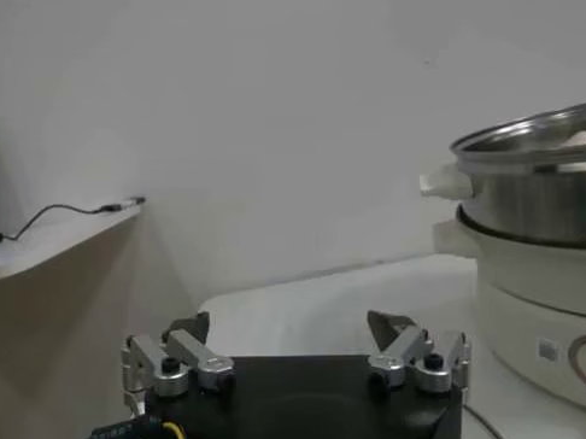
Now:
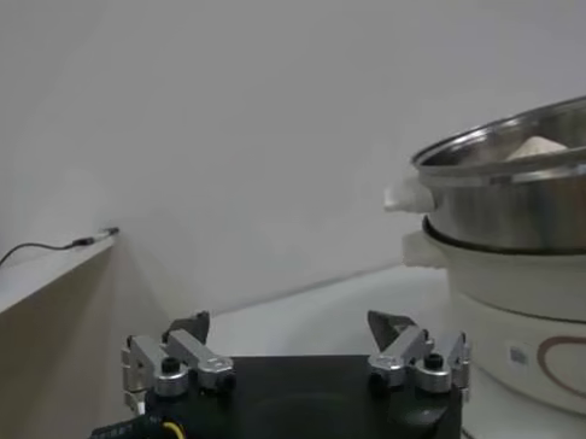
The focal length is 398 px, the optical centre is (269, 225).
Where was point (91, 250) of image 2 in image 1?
[117, 217]
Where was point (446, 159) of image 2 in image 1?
[489, 147]
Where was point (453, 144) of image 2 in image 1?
[496, 134]
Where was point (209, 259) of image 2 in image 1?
[231, 235]
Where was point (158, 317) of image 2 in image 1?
[177, 291]
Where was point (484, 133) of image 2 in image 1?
[529, 124]
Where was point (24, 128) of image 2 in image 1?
[60, 91]
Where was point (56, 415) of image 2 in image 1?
[73, 374]
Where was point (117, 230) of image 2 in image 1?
[143, 200]
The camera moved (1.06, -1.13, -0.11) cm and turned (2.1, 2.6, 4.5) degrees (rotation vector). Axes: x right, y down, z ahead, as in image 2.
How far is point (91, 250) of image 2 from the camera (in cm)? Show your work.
In image 1: (117, 217)
Lens distortion: small
Without the rotation = (117, 217) rotated by (-2.1, -2.6, -4.5) degrees = (96, 244)
Disparity in y = 244 - 250 = -6 px, too small to triangulate
Estimated depth: about 66.3 cm
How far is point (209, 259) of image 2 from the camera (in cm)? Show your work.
In image 1: (231, 235)
Lens distortion: small
Without the rotation = (231, 235) rotated by (-2.1, -2.6, -4.5) degrees = (214, 253)
Disparity in y = 253 - 259 = -6 px, too small to triangulate
Estimated depth: about 75.6 cm
